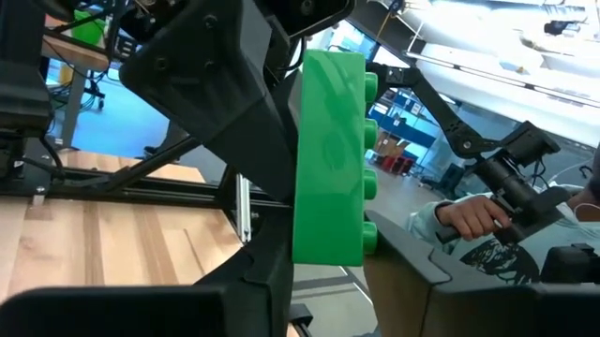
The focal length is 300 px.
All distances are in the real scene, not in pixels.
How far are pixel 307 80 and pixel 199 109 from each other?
4.0 centimetres

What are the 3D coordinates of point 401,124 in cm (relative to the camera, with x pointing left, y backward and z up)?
(-167.9, -510.7, 80.0)

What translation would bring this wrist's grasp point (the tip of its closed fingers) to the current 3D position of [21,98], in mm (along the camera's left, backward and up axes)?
(366, -271, 111)

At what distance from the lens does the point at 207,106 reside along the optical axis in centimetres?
10.6

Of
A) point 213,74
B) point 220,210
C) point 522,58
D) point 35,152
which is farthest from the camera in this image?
point 522,58

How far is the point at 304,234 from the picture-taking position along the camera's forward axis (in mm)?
87

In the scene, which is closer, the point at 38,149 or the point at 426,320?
the point at 426,320

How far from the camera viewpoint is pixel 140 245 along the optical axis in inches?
17.92

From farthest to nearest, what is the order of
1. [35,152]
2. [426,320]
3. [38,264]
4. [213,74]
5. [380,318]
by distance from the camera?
[35,152] → [38,264] → [213,74] → [380,318] → [426,320]

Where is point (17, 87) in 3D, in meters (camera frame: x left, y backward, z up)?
(0.357, -0.377, 0.105)

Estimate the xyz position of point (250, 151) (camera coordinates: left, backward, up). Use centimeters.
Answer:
(1.7, -10.4, 0.7)

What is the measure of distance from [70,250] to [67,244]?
1.2 centimetres

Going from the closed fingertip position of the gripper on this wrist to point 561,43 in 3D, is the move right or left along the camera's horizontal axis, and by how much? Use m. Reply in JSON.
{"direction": "right", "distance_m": 3.262}

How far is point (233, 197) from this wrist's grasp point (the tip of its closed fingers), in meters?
0.57

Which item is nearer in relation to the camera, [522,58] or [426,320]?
[426,320]

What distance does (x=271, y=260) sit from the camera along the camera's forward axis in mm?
67

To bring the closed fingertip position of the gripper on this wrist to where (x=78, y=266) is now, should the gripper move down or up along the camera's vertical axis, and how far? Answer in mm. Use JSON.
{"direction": "down", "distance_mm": 101}

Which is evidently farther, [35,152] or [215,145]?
[35,152]

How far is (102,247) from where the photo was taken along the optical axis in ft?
1.38

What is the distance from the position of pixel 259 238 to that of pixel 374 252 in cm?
3.3

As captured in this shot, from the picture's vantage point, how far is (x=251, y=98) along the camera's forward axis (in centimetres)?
10.3

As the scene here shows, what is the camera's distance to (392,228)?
8.8cm

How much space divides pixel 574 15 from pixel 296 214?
4.82 meters

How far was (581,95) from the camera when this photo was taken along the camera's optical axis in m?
4.25

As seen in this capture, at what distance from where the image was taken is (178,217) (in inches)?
22.00

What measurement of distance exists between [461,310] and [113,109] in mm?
3574
